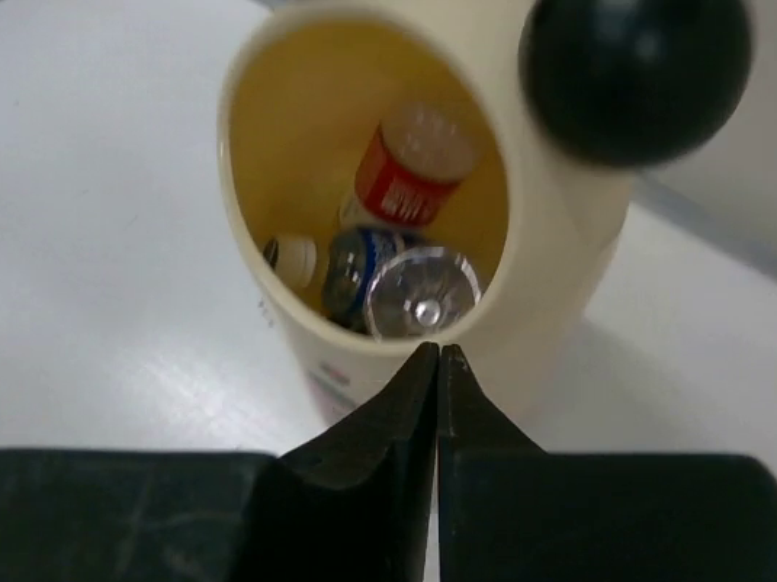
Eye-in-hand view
Identify whether the bin at <565, 273> is left or right of the gripper in the image. right
Along the approach direction, how far is the bin at <565, 273> past the fingertips? 7.4 centimeters
